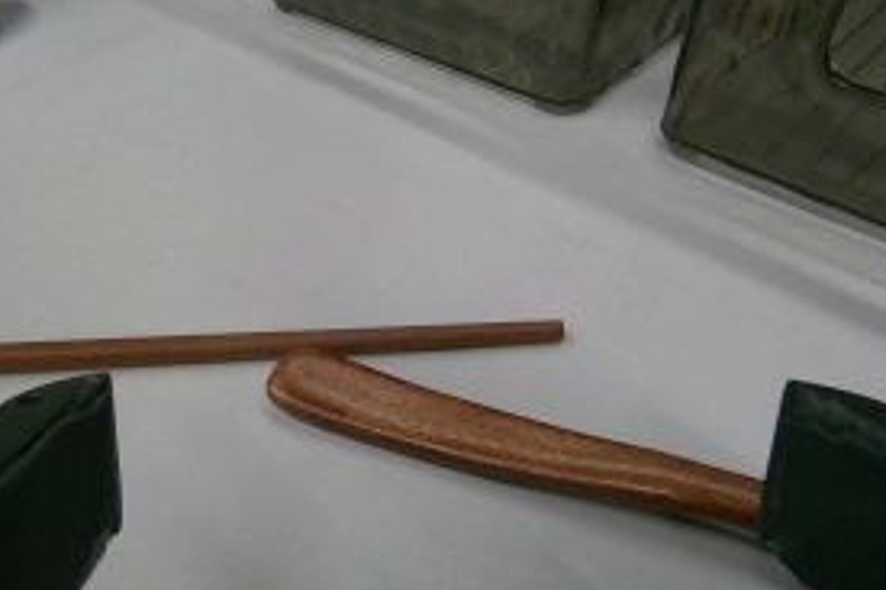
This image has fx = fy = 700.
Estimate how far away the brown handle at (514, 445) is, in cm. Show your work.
Real span ~ 1.2 cm
Edges: (504, 479), (522, 420)
Span in pixels = sqrt((522 - 504)**2 + (479 - 420)**2) = 62 px
Distance = focal length * real span / span in pixels = 700 * 1.2 / 62 = 13.5 cm
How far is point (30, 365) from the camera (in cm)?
17.1
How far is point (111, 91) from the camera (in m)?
0.26
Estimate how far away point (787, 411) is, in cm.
7.9
